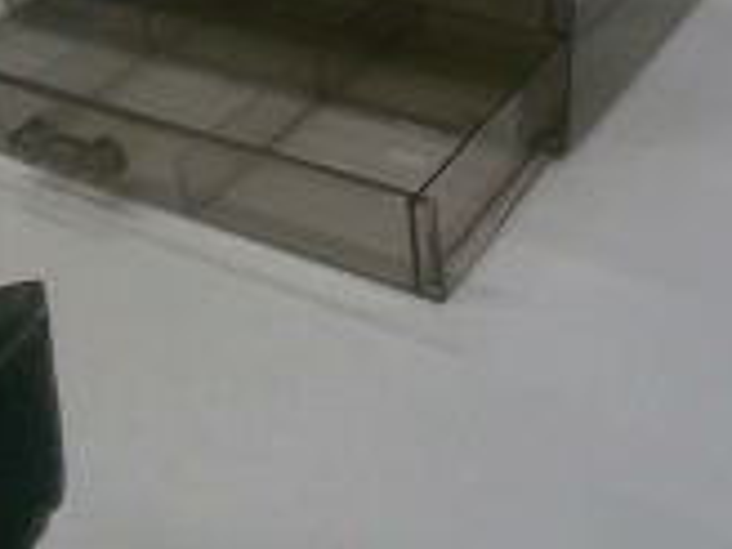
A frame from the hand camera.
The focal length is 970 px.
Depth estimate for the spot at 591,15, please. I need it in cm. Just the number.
26.2

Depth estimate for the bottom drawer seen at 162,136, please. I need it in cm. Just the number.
25.1

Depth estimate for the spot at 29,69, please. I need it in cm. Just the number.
34.2

